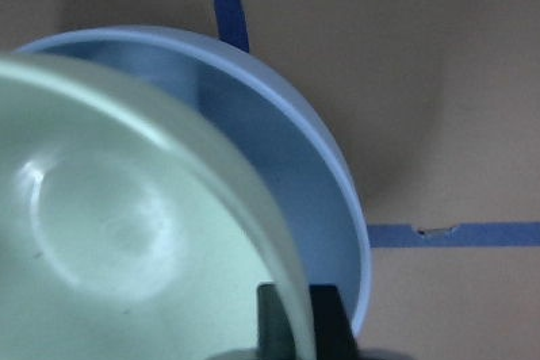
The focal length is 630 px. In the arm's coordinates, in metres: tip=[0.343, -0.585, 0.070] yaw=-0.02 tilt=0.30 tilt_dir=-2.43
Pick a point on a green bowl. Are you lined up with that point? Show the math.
Green bowl: pixel (42, 236)
Spot straight below the gripper: (330, 191)
Offset right in the image ≈ -0.086 m
Offset up in the image ≈ 0.002 m
Image right, in the arm's axes = (cos(yaw), sin(yaw)) = (cos(-0.02), sin(-0.02)) = (1.000, -0.020)
Image up, in the arm's axes = (-sin(yaw), cos(yaw)) = (0.020, 1.000)
Move = offset right · image right + offset up · image up = -0.086 · (1.000, -0.020) + 0.002 · (0.020, 1.000) = (-0.086, 0.004) m
Goal = tip + move = (0.343, -0.585) + (-0.086, 0.004) = (0.257, -0.581) m
Length of the move = √((-0.086)² + 0.004²) = 0.086 m
Lined up (within 0.02 m)? 0.086 ≥ 0.02, so no
